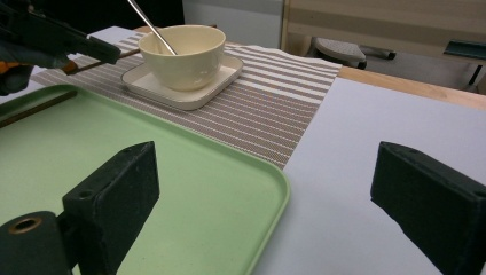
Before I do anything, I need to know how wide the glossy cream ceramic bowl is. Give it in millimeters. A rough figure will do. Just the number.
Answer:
101
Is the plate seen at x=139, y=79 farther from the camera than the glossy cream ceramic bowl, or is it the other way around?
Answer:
plate
